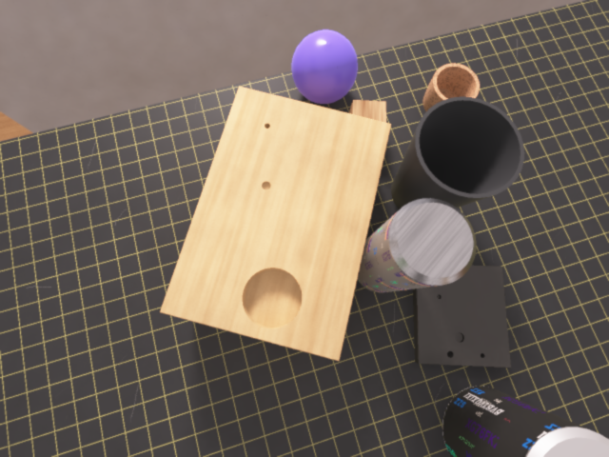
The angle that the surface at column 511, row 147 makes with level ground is 83 deg.
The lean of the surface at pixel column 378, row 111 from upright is 90 deg.
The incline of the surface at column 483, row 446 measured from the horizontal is 90 deg.
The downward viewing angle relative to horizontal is 77 deg.
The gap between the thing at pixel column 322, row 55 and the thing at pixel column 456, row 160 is 3.5 in.
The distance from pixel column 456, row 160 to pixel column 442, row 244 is 5.9 in.
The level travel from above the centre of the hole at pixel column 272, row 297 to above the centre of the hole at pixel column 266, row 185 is 3.4 in.
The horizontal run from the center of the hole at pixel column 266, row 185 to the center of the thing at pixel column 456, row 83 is 8.8 in.
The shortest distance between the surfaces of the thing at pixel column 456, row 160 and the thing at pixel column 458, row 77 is 2.1 in.
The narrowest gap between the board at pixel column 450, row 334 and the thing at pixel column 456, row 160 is 1.8 in.
